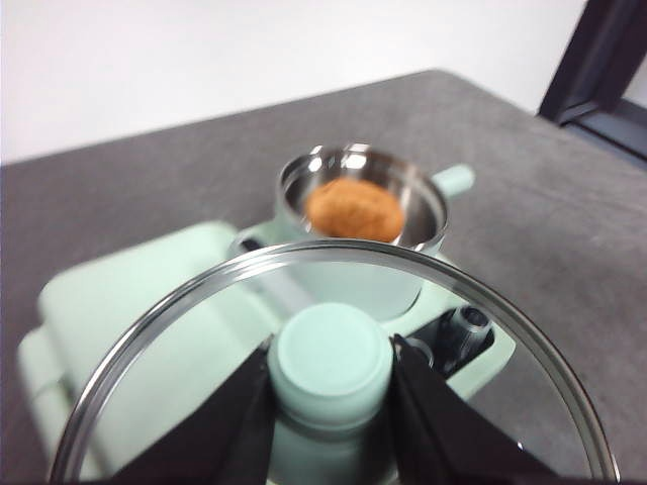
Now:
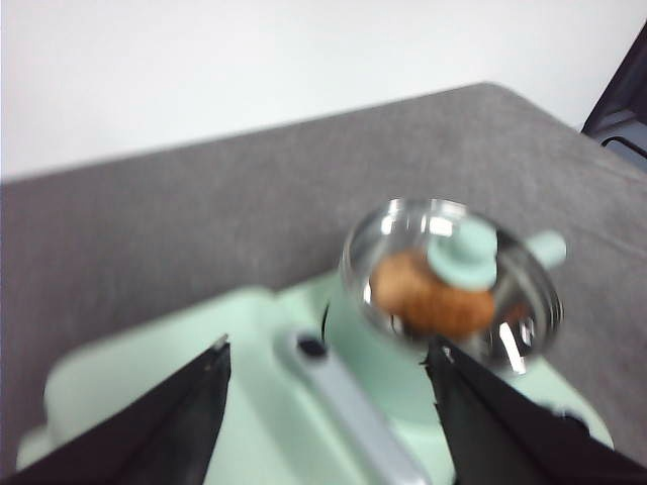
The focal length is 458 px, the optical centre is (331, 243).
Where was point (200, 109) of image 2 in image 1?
[168, 98]
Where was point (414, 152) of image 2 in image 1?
[365, 127]
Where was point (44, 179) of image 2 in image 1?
[34, 163]
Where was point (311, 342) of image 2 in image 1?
[250, 240]
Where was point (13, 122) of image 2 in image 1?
[5, 113]
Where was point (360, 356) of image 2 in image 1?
hidden
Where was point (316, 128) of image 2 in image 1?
[276, 113]
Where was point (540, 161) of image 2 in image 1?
[479, 130]
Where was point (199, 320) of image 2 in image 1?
[166, 244]
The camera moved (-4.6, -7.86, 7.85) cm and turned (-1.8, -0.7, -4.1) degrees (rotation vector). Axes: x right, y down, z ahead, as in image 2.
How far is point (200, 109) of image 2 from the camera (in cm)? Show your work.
Match in image 1: (168, 98)
Lens distortion: small
Without the rotation = (168, 98) rotated by (1.8, 0.7, 4.1) degrees = (184, 71)
Parallax in y = 71 − 109 = -38 px
Pixels from centre = 71 − 243 = -172 px
Depth = (focal length × move down − pixels from centre × move ahead) ÷ parallax = (458 × (-7.86) − (-172) × 7.85) ÷ (-38) = (-3599.88 − (-1350.2)) ÷ (-38) = -2249.68 ÷ (-38) = 59.2 cm
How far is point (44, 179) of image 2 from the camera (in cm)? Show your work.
Match in image 1: (34, 163)
Lens distortion: small
Without the rotation = (34, 163) rotated by (1.8, 0.7, 4.1) degrees = (47, 128)
Parallax in y = 128 − 179 = -51 px
Pixels from centre = 128 − 243 = -115 px
Depth = (focal length × move down − pixels from centre × move ahead) ÷ parallax = (458 × (-7.86) − (-115) × 7.85) ÷ (-51) = (-3599.88 − (-902.75)) ÷ (-51) = -2697.13 ÷ (-51) = 52.9 cm
